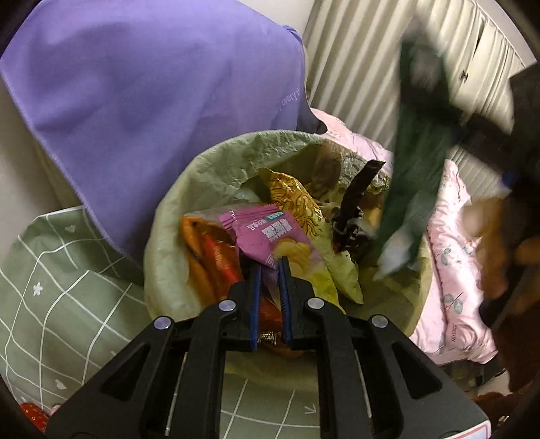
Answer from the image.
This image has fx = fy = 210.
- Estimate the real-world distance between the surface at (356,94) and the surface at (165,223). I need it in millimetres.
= 1736
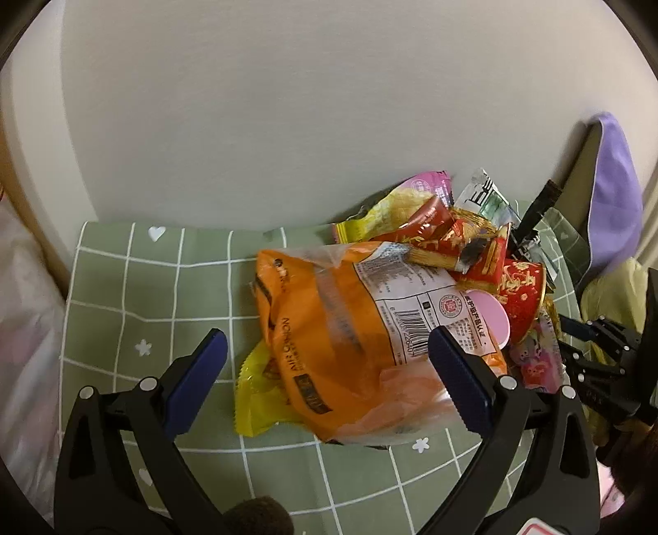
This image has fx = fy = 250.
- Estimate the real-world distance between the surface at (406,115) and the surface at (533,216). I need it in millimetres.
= 155
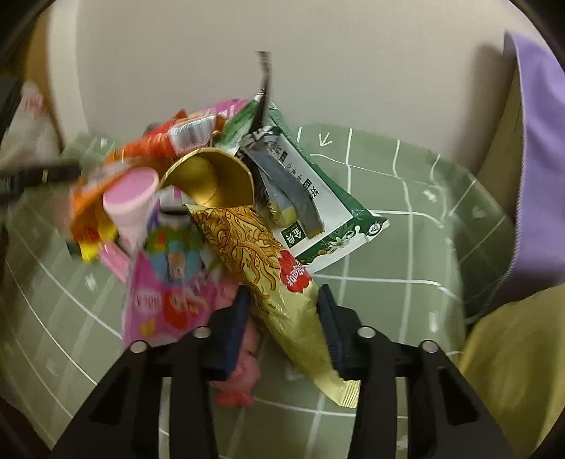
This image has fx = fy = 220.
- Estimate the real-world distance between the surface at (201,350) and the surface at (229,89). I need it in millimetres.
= 237
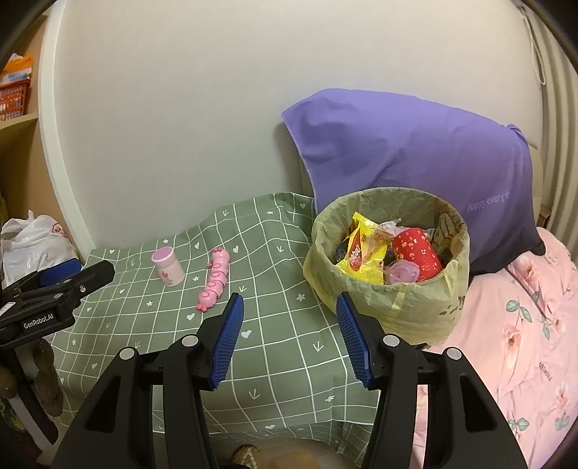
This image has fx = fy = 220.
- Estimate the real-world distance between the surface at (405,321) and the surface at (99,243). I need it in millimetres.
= 731
